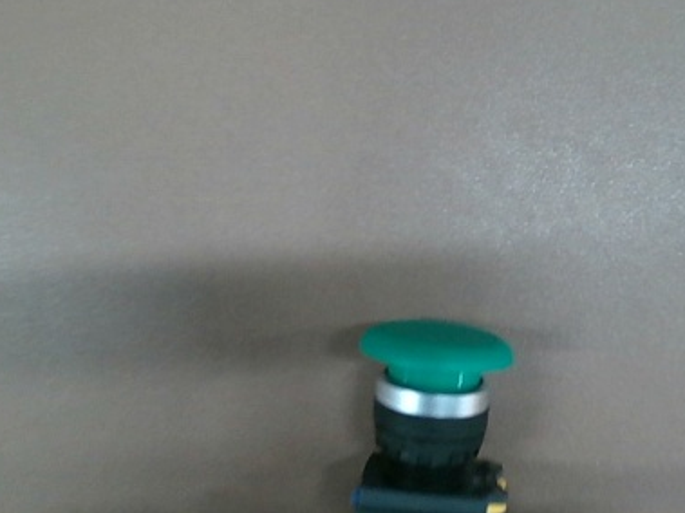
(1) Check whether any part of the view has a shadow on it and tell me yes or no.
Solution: Yes, there is a dark shadow across the surface.
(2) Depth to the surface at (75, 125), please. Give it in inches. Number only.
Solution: 8.1
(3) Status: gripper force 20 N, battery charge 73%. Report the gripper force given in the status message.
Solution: The gripper force is 20 N.
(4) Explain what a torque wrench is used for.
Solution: A torque wrench is used to tighten bolts or nuts to a specific torque.
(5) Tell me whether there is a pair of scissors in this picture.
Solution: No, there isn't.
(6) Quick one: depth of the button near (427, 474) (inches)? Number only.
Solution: 6.6
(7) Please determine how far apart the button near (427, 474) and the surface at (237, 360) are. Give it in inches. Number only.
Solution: 2.5
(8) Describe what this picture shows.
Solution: A push button with a green mushroom-shaped top, a silver ring and a black body lies on a plain grayish-brown surface.
